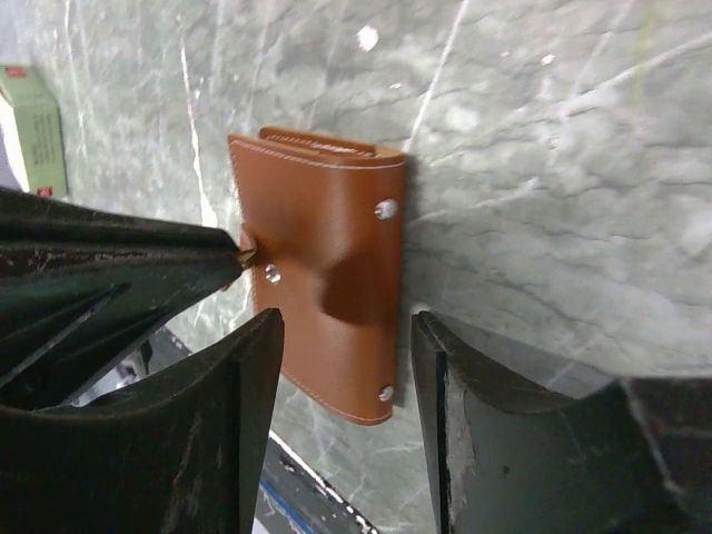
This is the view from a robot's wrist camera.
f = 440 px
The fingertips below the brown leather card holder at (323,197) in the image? Yes.
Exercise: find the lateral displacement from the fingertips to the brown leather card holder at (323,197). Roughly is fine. Best guess: 1 cm to the left.
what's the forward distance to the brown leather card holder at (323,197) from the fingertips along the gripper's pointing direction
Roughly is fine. 2 cm from the fingertips.
